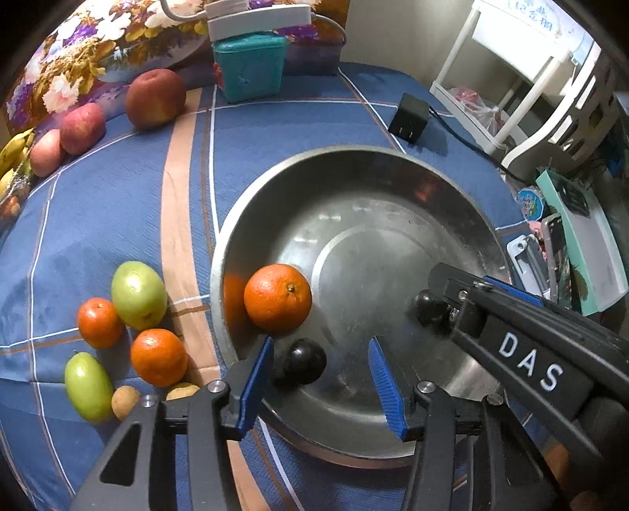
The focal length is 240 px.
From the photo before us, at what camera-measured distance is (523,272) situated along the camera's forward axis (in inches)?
8.31

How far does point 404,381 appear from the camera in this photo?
78mm

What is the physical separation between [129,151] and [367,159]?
0.250m

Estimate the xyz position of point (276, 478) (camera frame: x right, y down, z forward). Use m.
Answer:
(-0.027, 0.132, 0.116)

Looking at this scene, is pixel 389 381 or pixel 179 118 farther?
pixel 179 118

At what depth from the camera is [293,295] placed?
0.128 meters

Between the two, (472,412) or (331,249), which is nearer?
(472,412)

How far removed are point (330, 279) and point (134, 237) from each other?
6.25 inches

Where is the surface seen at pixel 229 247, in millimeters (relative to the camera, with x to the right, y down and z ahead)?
(-51, -17, 132)

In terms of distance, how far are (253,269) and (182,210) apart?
0.082 meters

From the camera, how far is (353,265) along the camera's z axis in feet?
0.577

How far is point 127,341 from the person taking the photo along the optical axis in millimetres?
128

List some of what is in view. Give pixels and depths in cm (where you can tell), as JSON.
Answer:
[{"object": "wide steel basin", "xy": [353, 151], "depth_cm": 17.4}, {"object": "teal box", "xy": [249, 67]}, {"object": "black adapter", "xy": [409, 117], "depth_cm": 21.3}]

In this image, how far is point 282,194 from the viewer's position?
0.161 meters

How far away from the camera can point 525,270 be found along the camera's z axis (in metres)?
0.211

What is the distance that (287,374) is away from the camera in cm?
13.2

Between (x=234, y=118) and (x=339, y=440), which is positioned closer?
(x=339, y=440)

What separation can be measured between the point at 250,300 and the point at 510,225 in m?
0.313
